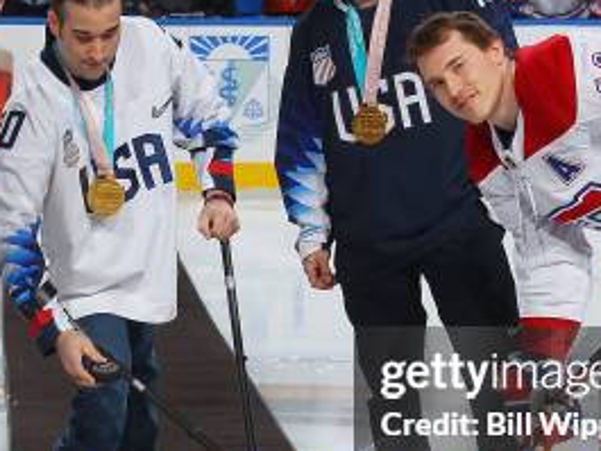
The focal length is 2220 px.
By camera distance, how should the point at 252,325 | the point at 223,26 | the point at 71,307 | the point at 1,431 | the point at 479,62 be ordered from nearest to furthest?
1. the point at 479,62
2. the point at 71,307
3. the point at 1,431
4. the point at 252,325
5. the point at 223,26

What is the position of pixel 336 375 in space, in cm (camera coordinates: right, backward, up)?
(12, -732, -49)

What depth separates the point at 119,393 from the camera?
5.15 m

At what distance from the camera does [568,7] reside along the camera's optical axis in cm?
1309

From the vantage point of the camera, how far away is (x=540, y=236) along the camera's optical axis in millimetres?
4694

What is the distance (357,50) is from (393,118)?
180mm

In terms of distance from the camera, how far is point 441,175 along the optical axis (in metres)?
5.19

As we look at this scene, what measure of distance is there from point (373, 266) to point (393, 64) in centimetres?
48

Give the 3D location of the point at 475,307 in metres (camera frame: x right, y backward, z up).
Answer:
(0.41, -5.19, -0.19)

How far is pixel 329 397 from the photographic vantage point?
6967 mm

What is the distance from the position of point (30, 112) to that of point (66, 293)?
443 mm

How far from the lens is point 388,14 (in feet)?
16.9

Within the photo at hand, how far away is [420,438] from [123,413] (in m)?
0.72

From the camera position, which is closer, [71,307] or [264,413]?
[71,307]

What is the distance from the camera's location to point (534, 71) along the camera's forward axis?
4.46m

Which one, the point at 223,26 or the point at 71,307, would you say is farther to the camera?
the point at 223,26

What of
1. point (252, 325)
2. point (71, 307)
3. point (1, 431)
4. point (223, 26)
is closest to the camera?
point (71, 307)

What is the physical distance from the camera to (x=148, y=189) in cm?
525

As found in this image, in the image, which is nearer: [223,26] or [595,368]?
[595,368]

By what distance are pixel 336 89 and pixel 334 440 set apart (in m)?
1.47

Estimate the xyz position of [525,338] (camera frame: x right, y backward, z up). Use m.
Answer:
(0.47, -4.70, -0.24)

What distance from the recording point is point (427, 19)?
464 cm

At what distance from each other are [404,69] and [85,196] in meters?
0.80
